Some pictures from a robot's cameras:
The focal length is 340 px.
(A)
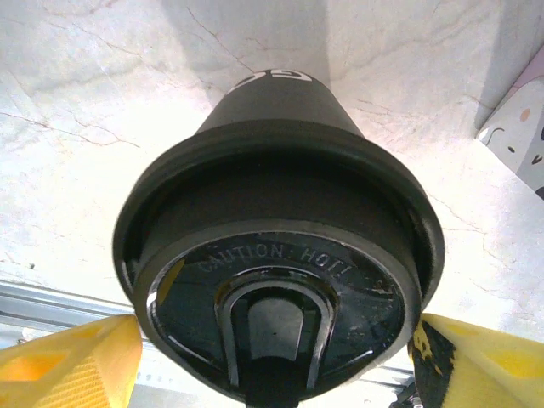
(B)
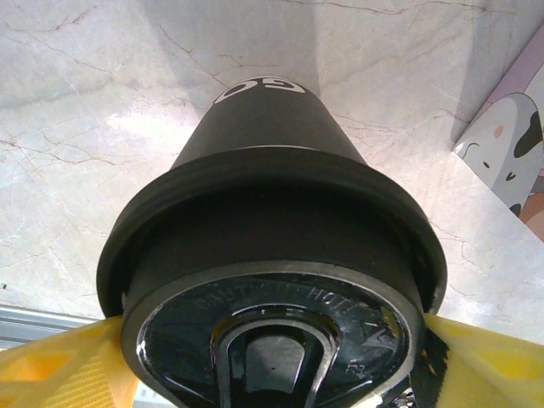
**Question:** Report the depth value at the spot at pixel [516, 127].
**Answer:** 14.0cm.

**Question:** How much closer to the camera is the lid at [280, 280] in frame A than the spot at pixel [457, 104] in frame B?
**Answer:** 9.3cm.

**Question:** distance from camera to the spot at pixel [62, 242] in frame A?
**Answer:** 23.7cm.

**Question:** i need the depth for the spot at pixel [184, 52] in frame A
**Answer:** 15.9cm.

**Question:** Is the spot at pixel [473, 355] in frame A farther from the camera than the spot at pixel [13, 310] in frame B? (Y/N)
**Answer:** N.

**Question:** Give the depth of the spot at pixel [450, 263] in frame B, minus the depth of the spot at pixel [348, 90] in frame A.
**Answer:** 7.1cm.

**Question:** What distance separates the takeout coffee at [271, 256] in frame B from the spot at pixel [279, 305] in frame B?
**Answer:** 1.6cm.

